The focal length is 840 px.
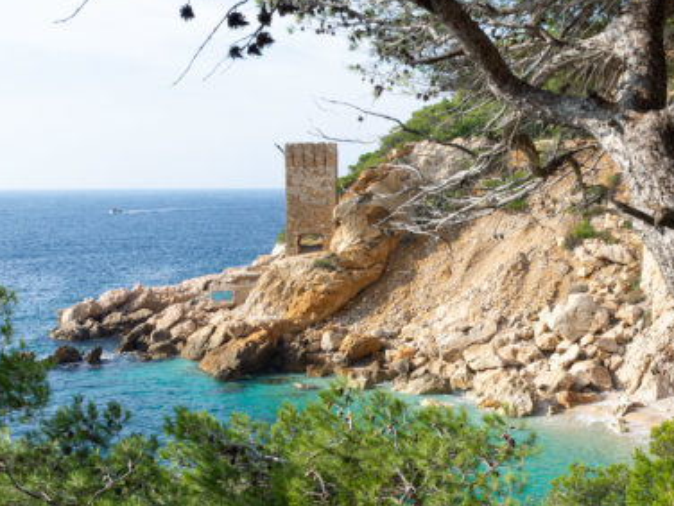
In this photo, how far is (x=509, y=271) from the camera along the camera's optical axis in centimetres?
2664

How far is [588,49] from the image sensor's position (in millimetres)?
4280

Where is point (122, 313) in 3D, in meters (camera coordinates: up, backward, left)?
(-2.54, -34.01, 8.71)

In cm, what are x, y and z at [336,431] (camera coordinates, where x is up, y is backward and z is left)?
(-118, -541, 1)

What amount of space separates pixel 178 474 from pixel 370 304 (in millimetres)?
23508

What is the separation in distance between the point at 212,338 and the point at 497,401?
10.9m

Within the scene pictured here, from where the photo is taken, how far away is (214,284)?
35.7m

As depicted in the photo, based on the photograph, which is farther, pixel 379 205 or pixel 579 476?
pixel 379 205

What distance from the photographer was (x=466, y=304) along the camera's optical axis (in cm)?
2646

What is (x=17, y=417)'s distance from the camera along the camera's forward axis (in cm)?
543

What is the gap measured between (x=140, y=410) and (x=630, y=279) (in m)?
14.2

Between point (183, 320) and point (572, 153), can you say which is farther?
point (183, 320)

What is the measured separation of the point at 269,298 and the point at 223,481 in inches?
918

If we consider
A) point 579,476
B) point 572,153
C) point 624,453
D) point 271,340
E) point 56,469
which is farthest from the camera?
point 271,340

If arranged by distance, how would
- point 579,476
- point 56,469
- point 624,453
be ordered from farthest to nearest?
1. point 624,453
2. point 579,476
3. point 56,469

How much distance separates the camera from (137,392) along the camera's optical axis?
24282mm

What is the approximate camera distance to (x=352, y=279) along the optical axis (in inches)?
1125

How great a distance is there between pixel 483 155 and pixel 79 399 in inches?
117

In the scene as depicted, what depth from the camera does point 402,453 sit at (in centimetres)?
535

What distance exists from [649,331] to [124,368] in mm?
16337

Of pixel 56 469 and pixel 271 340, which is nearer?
pixel 56 469

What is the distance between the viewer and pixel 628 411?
19.5 metres

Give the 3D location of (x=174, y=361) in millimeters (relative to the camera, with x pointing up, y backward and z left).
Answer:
(-3765, -28330, 5527)
